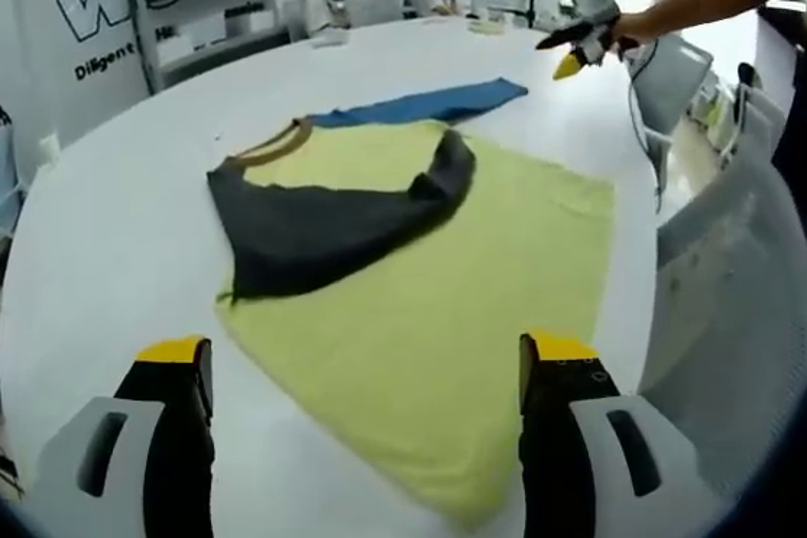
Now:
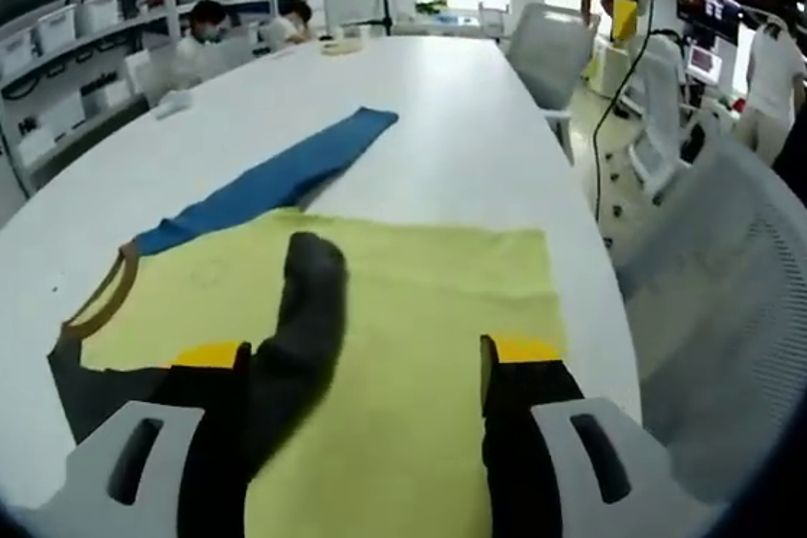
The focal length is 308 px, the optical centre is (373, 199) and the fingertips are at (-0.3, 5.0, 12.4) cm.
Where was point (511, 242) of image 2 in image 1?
[589, 184]
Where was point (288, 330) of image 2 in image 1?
[436, 174]
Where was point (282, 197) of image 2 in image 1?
[436, 113]
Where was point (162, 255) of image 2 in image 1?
[333, 129]
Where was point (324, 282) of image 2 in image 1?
[461, 162]
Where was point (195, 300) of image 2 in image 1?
[361, 156]
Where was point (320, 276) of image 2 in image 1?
[459, 158]
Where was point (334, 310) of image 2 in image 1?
[464, 179]
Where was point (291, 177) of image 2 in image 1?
[443, 105]
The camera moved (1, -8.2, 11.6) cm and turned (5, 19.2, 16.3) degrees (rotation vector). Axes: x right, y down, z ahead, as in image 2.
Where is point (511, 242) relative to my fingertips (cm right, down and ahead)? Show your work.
Same point in image 1: (589, 184)
Lens distortion: too large to triangulate
Depth ~ 25.4 cm
Right of the camera ~ 12.3 cm
Down from the camera ~ 3.8 cm
Offset = (right, down, depth) - fingertips = (12.3, 3.8, 25.4) - (-0.3, 5.0, 12.4) = (12.6, -1.2, 13.0) cm
Between the fingers? no
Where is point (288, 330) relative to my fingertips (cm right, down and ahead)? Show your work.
Same point in image 1: (436, 174)
Lens distortion: too large to triangulate
Depth ~ 17.5 cm
Right of the camera ~ -5.3 cm
Down from the camera ~ 8.2 cm
Offset = (right, down, depth) - fingertips = (-5.3, 8.2, 17.5) - (-0.3, 5.0, 12.4) = (-5.0, 3.2, 5.1) cm
Between the fingers? no
